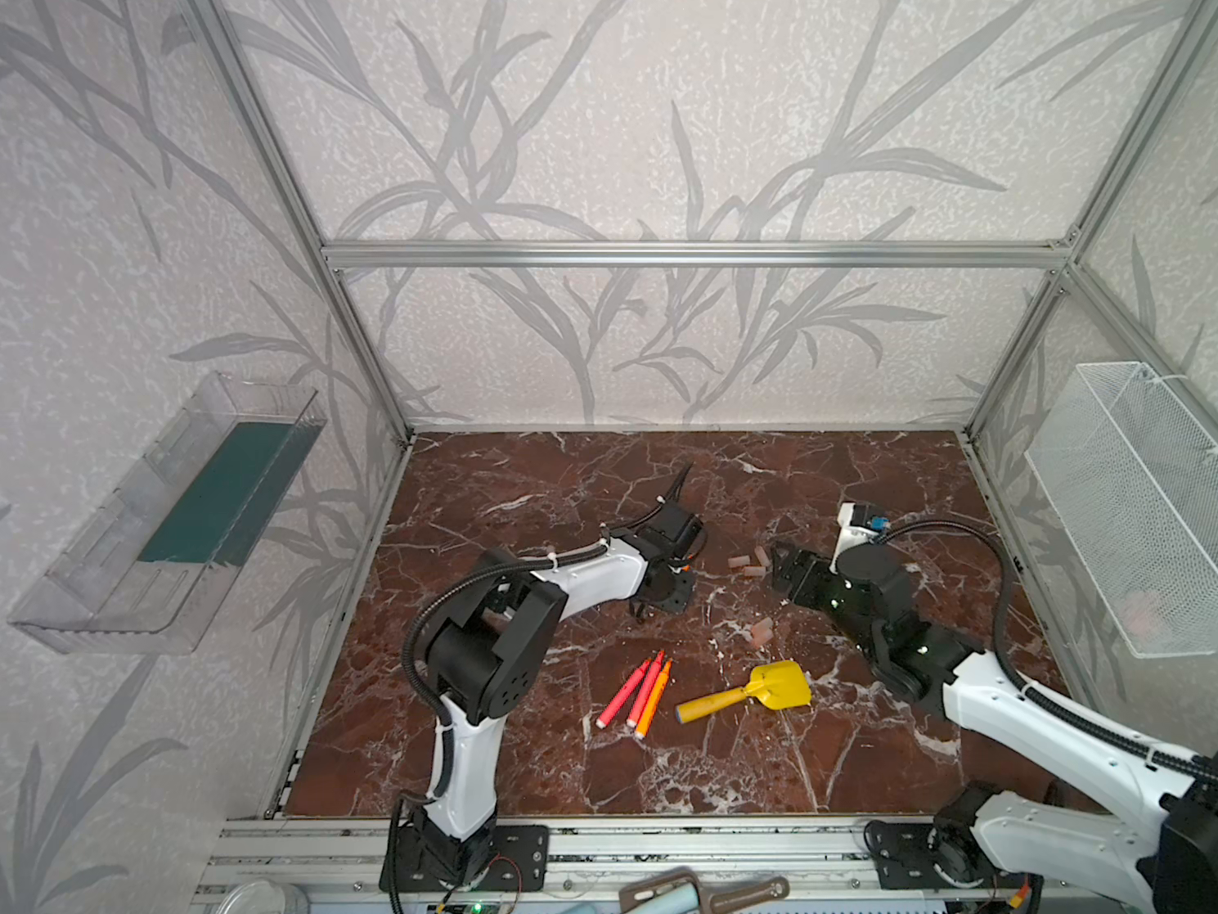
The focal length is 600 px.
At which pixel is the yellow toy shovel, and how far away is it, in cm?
(780, 685), 89.8 cm
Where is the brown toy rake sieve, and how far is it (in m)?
(640, 890), 0.729 m
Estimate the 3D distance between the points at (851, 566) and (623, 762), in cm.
43.8
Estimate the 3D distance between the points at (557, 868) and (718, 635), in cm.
38.1
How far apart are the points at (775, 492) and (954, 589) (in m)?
0.346
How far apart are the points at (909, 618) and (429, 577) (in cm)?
76.6
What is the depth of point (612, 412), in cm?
125.5
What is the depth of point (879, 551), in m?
0.636
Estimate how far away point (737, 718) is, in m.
0.869
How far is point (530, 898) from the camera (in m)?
0.734
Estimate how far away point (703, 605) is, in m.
0.987
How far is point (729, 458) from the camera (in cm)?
119.2
